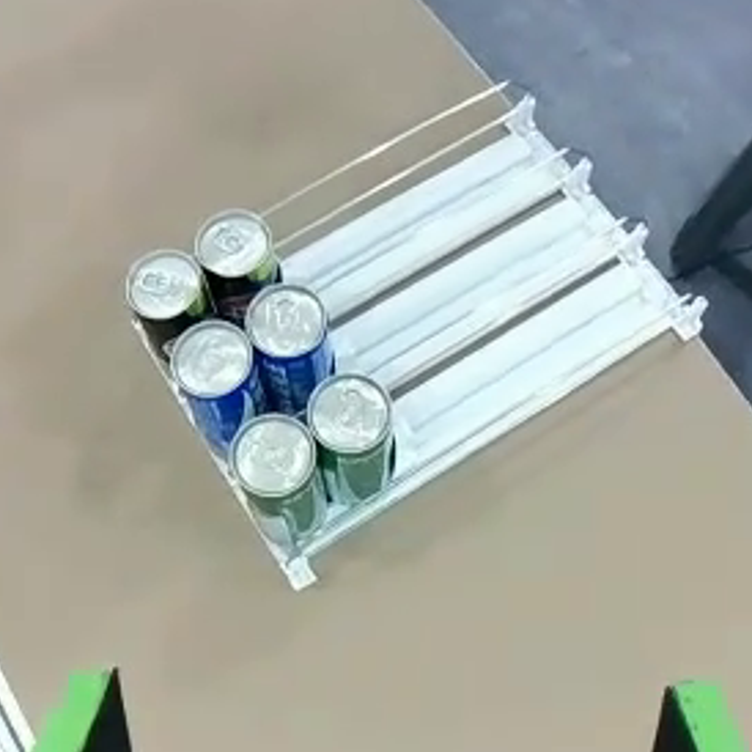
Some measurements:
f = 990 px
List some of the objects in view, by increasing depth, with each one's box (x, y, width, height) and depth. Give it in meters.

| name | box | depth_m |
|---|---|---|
| green soda can | [231, 414, 96, 135] | 0.588 |
| green soda can | [307, 373, 88, 132] | 0.595 |
| blue soda can | [170, 321, 91, 135] | 0.606 |
| blue soda can | [247, 285, 88, 132] | 0.613 |
| black soda can | [126, 250, 85, 112] | 0.642 |
| black soda can | [195, 209, 88, 115] | 0.650 |
| white can rack | [198, 88, 507, 502] | 0.775 |

